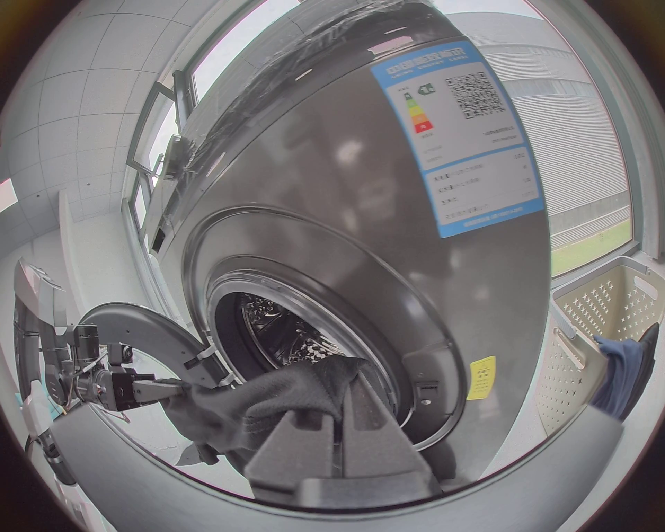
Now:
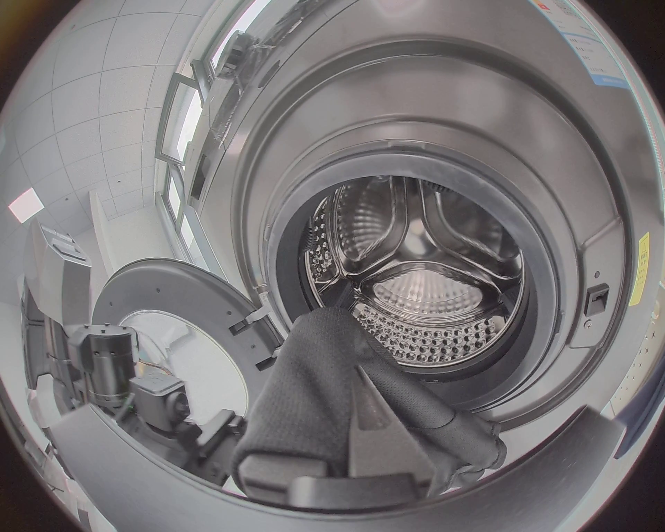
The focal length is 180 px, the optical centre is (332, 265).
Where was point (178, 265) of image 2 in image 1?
[144, 311]
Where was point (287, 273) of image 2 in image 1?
[227, 325]
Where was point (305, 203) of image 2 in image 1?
[228, 294]
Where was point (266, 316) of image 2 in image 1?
[213, 354]
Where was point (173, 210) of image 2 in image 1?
[138, 219]
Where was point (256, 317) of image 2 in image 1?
[205, 355]
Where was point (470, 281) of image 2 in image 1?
hidden
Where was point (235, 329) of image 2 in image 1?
[188, 365]
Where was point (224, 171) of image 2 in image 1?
[176, 247]
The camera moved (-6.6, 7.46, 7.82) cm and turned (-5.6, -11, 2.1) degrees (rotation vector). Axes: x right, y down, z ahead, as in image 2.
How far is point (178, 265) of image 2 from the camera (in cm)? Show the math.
Same point in image 1: (144, 311)
Lens distortion: too large to triangulate
Depth by eye: about 23.8 cm
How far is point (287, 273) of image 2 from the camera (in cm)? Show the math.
Same point in image 1: (227, 325)
Lens distortion: too large to triangulate
Depth by eye: about 25.4 cm
